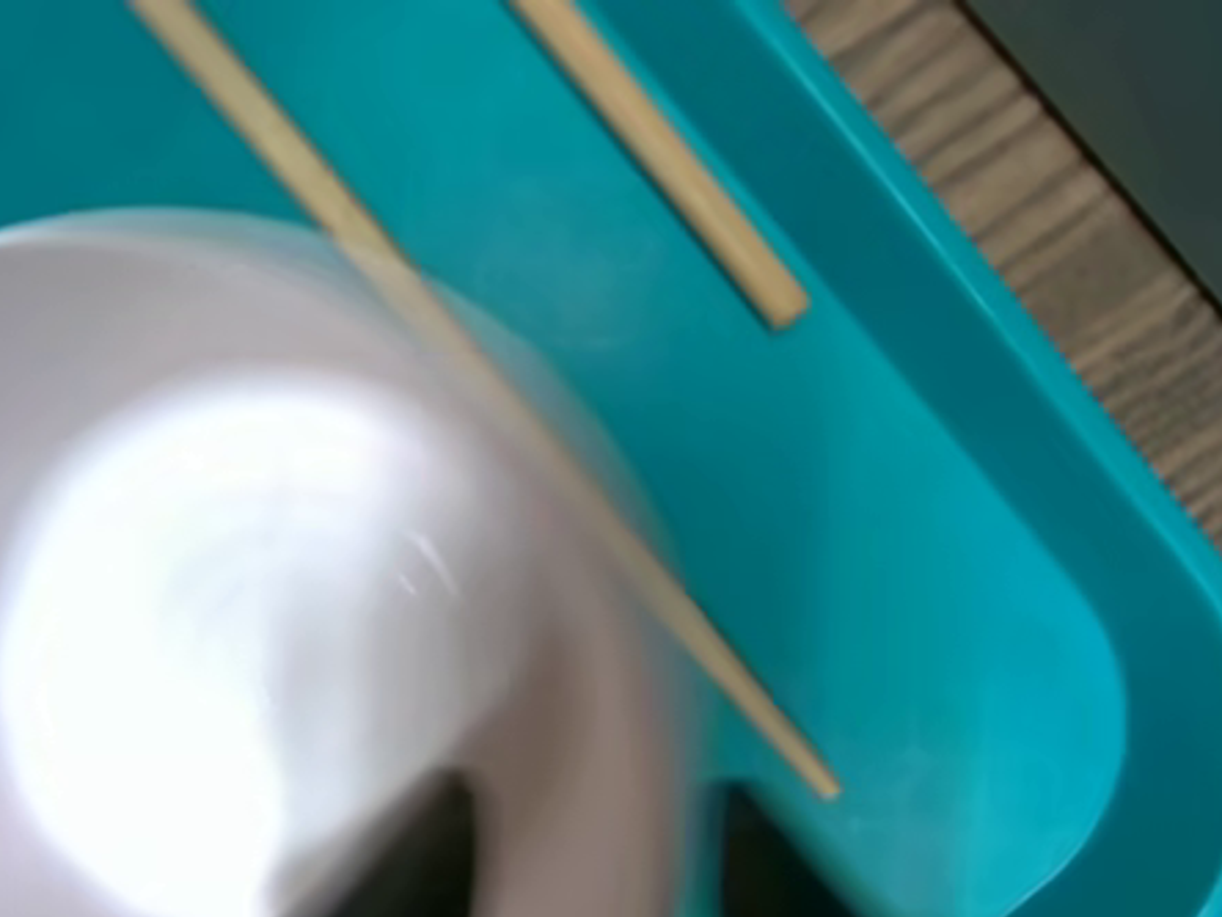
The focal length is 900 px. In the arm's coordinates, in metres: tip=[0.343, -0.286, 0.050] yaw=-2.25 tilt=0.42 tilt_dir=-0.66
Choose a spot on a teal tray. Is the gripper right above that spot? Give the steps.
Teal tray: at (956, 574)
Spot straight below the gripper: (594, 706)
Offset right in the image: about 0.059 m
Offset up in the image: about 0.021 m
Image right, in the arm's axes = (cos(yaw), sin(yaw)) = (cos(-2.25), sin(-2.25)) = (-0.628, -0.778)
Image up, in the arm's axes = (-sin(yaw), cos(yaw)) = (0.778, -0.628)
Move = offset right * image right + offset up * image up = 0.059 * (-0.628, -0.778) + 0.021 * (0.778, -0.628) = (-0.021, -0.059) m
New position = tip + move = (0.343, -0.286) + (-0.021, -0.059) = (0.322, -0.345) m
Distance to move = sqrt((-0.021)^2 + (-0.059)^2) = 0.063 m
Lined up (within 0.02 m)? 0.063 >= 0.02, so no
